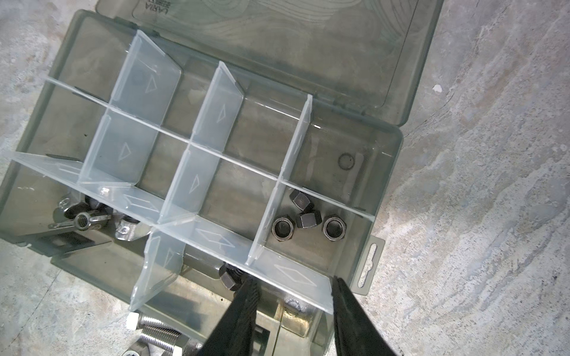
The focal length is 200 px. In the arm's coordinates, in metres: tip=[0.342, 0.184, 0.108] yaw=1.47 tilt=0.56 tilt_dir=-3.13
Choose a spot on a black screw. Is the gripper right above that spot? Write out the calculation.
Black screw: at (229, 277)
Where the gripper would land: (297, 240)
Gap right in the image ≈ -0.060 m
Gap up in the image ≈ -0.026 m
Image right, in the arm's axes = (cos(yaw), sin(yaw)) = (cos(1.47), sin(1.47)) = (0.101, 0.995)
Image up, in the arm's axes = (-sin(yaw), cos(yaw)) = (-0.995, 0.101)
Move = gap right × image right + gap up × image up = -0.060 × (0.101, 0.995) + (-0.026) × (-0.995, 0.101) = (0.020, -0.062) m
New position = tip + move = (0.342, 0.184) + (0.020, -0.062) = (0.362, 0.122) m
Length of the move = √(0.020² + (-0.062)²) = 0.065 m
Lined up (within 0.02 m)? 0.065 ≥ 0.02, so no
